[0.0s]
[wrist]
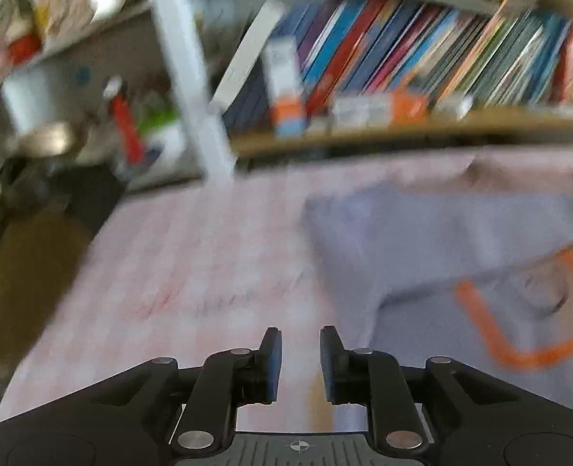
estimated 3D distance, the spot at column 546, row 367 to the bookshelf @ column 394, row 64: 18.8 in
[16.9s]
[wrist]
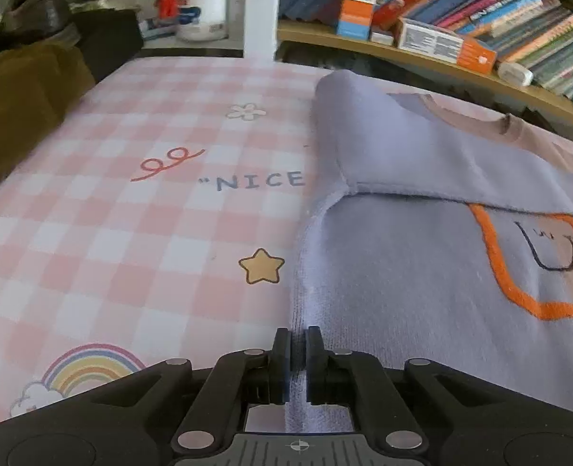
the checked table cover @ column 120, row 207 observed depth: 9.1 in
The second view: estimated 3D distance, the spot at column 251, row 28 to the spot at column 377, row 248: 14.2 in
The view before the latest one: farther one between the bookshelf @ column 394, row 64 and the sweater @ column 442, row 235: the bookshelf
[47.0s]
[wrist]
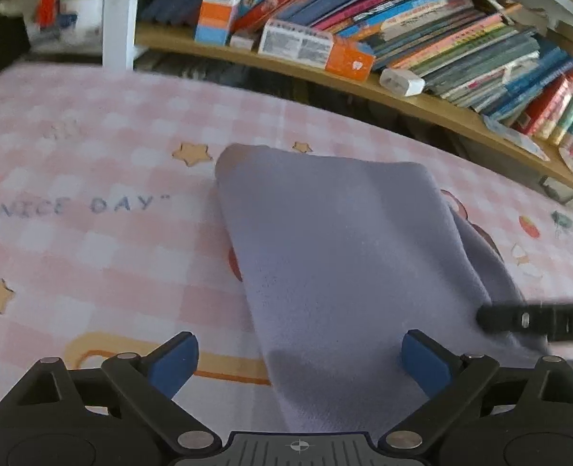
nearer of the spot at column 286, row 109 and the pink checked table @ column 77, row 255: the pink checked table @ column 77, row 255
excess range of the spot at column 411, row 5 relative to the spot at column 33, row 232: 7.1 in
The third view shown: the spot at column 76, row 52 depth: 17.2 in
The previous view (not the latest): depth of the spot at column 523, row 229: 9.2 in
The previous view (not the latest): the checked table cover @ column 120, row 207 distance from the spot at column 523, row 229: 11.9 in
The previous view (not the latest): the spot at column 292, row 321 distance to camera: 6.5 in
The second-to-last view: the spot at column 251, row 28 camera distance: 16.2 in
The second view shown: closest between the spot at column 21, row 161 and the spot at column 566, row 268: the spot at column 566, row 268
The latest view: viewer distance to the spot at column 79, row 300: 7.3 in
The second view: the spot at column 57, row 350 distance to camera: 6.1 in
